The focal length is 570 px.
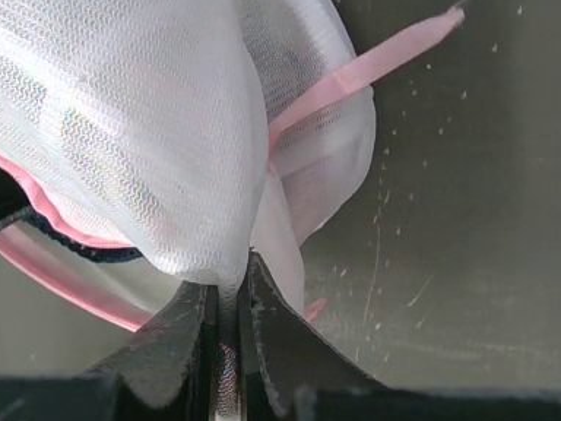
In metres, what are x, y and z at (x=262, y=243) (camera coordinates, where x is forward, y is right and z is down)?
(0.154, -0.005, 0.009)

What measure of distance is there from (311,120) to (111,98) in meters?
0.119

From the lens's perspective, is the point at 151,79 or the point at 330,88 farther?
the point at 330,88

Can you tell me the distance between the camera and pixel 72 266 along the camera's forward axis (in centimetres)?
23.6

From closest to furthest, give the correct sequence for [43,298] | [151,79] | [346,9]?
[151,79]
[346,9]
[43,298]

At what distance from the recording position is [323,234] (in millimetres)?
270

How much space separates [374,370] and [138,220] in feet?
0.589

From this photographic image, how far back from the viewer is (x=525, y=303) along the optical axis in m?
0.226

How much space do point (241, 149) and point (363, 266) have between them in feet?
0.504

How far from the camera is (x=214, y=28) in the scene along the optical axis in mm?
116

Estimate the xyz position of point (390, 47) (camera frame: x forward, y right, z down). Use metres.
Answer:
(0.235, 0.045, -0.067)

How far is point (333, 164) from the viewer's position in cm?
21.9

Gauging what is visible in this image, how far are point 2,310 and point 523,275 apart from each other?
36.0 centimetres

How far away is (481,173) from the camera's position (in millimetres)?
231

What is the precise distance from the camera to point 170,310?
103 millimetres

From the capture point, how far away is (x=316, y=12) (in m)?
0.220

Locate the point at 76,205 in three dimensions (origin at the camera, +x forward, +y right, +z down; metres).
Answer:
(0.134, -0.049, -0.001)

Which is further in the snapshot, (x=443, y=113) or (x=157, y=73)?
(x=443, y=113)

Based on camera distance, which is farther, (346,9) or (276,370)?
(346,9)

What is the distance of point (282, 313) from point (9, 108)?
0.213 ft

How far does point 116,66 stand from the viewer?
0.102 metres

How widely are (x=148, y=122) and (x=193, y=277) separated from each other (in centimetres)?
3.2

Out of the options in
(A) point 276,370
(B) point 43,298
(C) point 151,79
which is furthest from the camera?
(B) point 43,298
